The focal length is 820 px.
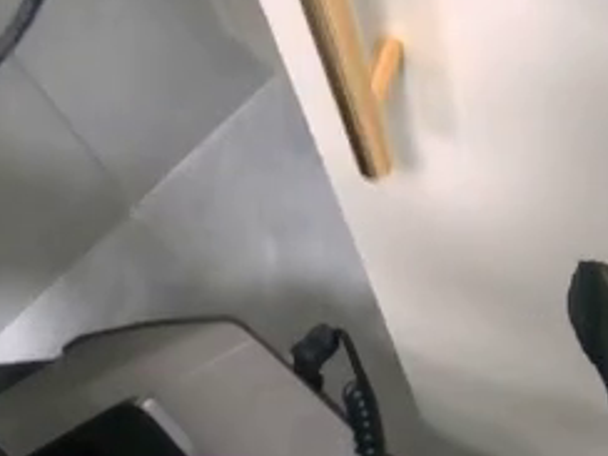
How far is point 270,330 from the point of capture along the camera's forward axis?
922mm

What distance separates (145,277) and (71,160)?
0.587ft

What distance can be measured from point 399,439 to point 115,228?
1.481ft

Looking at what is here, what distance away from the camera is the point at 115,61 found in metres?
0.879

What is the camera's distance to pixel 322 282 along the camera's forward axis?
92.1 centimetres

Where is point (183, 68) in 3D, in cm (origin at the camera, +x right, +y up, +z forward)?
(-13.9, 17.9, 93.4)

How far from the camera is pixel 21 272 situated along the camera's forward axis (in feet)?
3.217

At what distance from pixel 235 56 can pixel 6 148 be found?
0.286 meters

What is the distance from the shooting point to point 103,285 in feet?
3.381

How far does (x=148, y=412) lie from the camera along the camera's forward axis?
751mm

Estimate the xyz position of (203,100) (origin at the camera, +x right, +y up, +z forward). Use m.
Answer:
(-0.122, 0.150, 0.984)

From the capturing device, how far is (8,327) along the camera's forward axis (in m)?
1.040

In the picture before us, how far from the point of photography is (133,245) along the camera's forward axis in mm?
1036

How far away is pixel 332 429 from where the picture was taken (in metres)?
0.784

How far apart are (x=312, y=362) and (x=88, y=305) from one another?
0.364 metres

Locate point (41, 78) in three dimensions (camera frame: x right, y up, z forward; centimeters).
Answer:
(-27.5, 15.6, 84.5)
